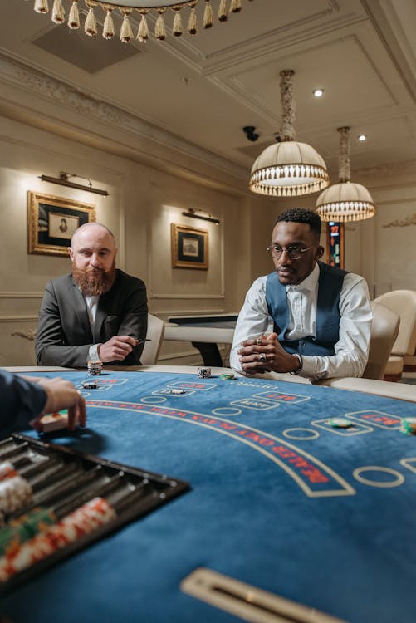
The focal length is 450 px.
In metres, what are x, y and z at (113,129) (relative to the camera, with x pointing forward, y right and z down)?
(5.03, -1.05, -2.01)

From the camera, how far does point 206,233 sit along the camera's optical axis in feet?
22.5

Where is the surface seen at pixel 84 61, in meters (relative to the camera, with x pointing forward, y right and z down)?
(3.96, -1.08, -2.18)

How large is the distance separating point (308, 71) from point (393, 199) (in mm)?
3633

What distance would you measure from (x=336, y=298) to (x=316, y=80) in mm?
3084

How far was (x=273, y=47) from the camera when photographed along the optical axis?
374cm

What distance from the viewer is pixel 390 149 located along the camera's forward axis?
20.7 feet

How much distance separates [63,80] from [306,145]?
2396mm

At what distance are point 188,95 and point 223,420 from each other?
4317 mm

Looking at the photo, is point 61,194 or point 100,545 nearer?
point 100,545

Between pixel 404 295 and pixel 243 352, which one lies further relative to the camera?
pixel 404 295

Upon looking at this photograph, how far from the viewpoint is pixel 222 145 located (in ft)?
20.1

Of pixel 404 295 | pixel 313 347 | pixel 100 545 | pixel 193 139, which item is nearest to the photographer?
pixel 100 545

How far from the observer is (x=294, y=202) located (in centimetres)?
804

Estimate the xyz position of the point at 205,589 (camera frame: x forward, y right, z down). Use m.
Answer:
(0.49, 0.00, 0.30)

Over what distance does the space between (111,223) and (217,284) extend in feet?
7.49

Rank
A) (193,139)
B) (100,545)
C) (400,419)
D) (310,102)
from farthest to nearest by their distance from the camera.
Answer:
(193,139) > (310,102) > (400,419) > (100,545)

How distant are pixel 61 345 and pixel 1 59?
3.01 metres

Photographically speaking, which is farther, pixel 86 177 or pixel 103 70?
pixel 86 177

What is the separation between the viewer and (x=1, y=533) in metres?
0.55

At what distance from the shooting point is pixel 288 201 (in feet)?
26.6

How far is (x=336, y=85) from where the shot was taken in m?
4.42

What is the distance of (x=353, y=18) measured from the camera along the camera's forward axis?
3.39m
